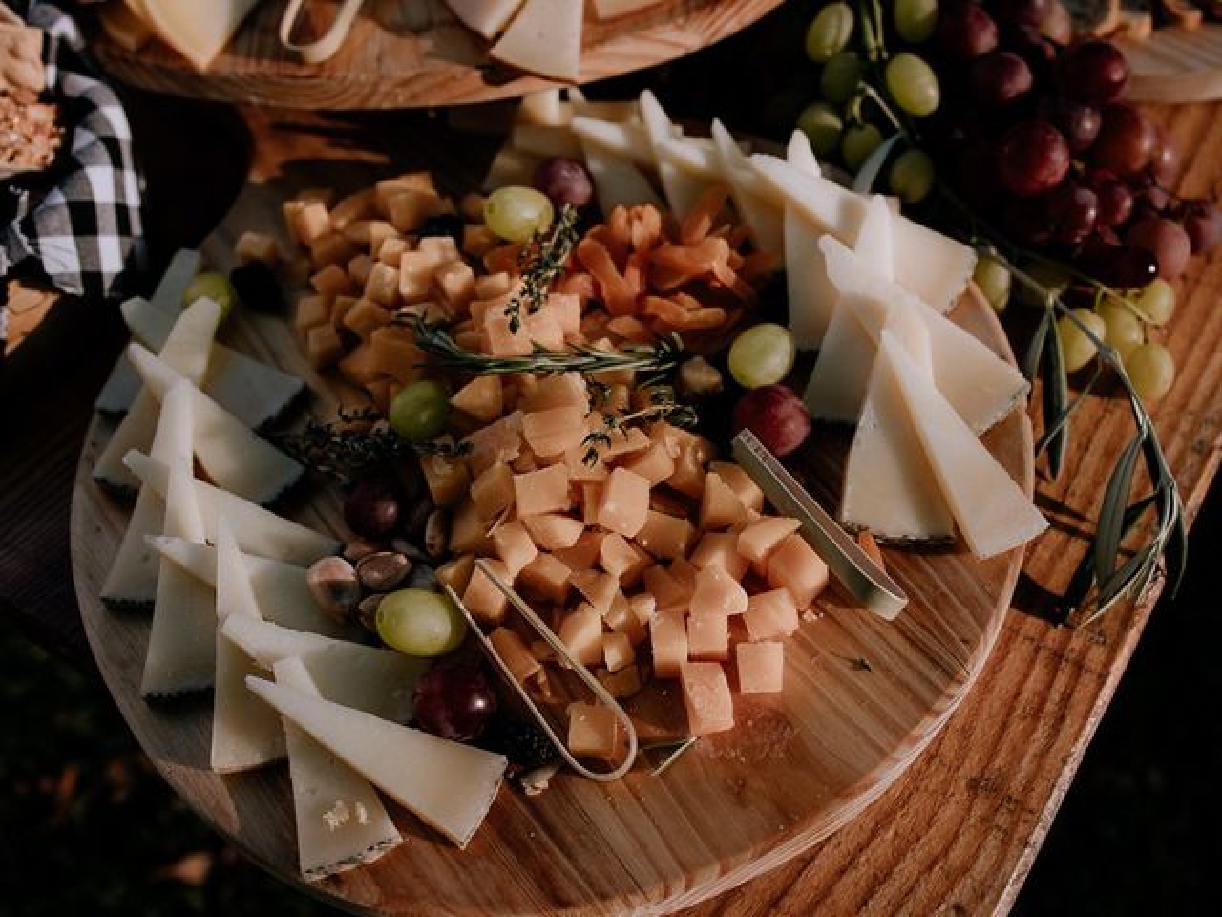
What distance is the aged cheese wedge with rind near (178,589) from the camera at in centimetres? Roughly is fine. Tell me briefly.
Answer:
The depth of the aged cheese wedge with rind near (178,589) is 53 cm.
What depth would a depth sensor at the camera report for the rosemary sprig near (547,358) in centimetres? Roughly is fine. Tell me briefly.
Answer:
From the lens, the rosemary sprig near (547,358) is about 54 cm away.
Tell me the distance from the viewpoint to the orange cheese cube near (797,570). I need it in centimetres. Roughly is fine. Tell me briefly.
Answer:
The orange cheese cube near (797,570) lies at roughly 51 cm from the camera.
